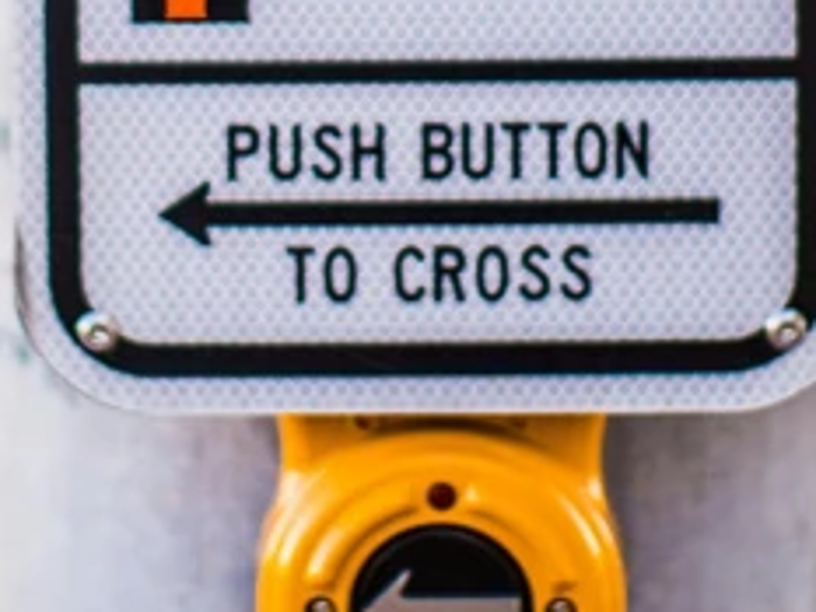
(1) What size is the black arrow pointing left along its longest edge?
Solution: I'd put the black arrow pointing left at 5.8 inches.
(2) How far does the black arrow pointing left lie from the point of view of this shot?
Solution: About 46.3 inches from the camera.
